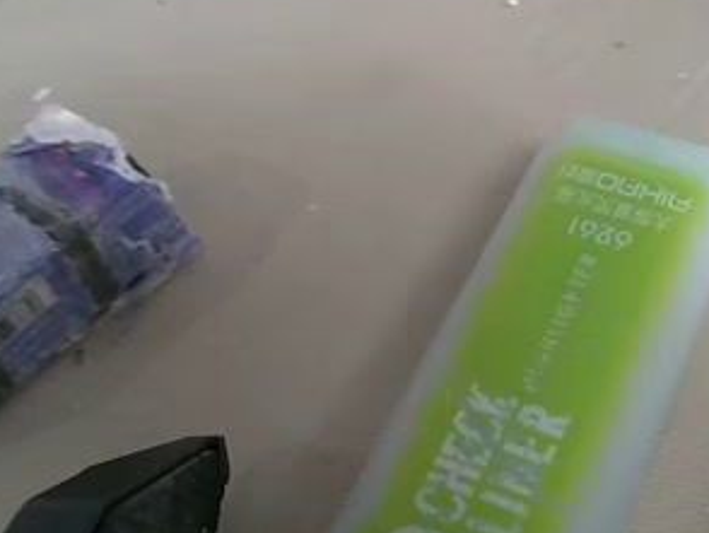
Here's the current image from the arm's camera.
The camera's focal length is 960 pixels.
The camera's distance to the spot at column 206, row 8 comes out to 152mm.
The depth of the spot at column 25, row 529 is 72mm.
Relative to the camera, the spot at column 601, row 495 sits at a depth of 84mm.
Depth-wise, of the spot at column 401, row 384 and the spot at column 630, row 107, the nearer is the spot at column 401, row 384.
